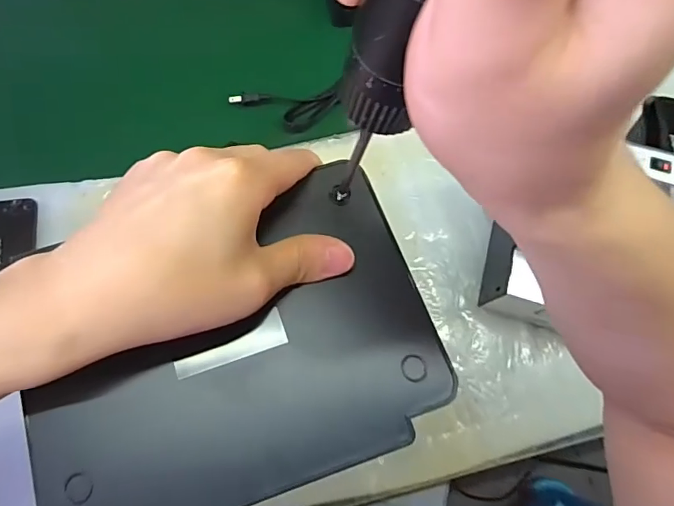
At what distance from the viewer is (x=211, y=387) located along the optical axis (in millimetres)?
227

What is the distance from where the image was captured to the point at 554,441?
574 mm

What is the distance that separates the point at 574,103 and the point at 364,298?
0.156m

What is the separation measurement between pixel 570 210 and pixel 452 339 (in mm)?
472

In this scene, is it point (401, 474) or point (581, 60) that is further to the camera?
point (401, 474)

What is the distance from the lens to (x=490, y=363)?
618 mm

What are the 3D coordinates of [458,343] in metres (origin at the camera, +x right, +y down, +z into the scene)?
(0.138, 0.104, 0.607)

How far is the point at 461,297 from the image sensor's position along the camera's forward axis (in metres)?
0.626

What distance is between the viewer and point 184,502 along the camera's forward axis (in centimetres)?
21.1

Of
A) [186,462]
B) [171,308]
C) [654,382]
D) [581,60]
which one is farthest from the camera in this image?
[654,382]

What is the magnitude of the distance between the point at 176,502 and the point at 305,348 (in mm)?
86

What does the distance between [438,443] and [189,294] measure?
46.4 centimetres

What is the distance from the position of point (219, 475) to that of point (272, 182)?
132 millimetres

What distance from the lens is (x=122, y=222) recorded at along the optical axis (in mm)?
188

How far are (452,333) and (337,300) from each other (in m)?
0.394

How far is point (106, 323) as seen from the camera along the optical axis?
0.580ft

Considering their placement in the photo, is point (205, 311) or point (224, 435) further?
point (224, 435)

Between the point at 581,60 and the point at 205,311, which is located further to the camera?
the point at 205,311

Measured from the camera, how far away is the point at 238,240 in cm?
19.9

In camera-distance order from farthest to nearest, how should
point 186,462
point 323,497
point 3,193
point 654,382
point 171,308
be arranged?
point 3,193, point 323,497, point 654,382, point 186,462, point 171,308

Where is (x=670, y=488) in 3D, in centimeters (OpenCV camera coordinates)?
(15.7, 11.2, 26.7)

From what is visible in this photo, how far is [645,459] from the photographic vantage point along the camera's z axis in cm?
28.3

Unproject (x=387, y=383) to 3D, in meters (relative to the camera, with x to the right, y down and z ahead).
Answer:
(0.022, 0.060, 0.237)
